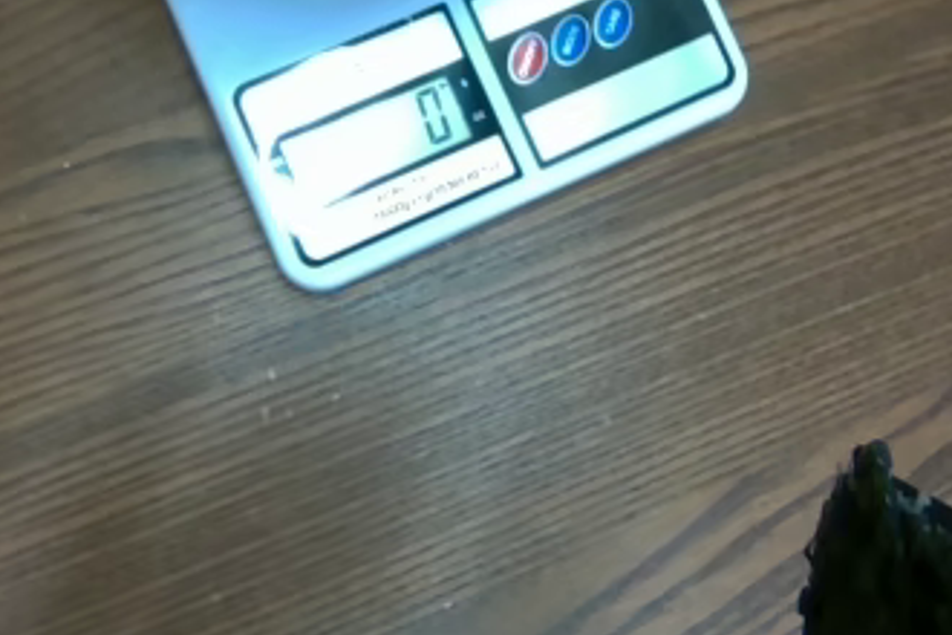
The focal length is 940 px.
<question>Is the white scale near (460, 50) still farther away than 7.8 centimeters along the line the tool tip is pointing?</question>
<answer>Yep</answer>
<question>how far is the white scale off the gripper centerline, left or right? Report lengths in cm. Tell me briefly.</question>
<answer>About 2.1 centimeters right, I think.</answer>
